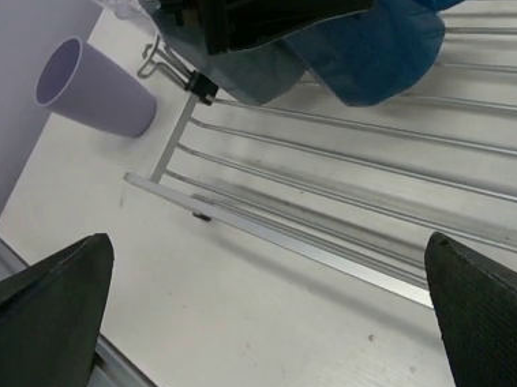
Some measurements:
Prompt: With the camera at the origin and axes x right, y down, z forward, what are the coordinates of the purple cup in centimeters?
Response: (-17.5, -8.0, 50.8)

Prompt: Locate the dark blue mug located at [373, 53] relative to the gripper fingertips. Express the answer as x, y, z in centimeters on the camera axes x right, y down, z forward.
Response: (5.6, -7.9, 13.3)

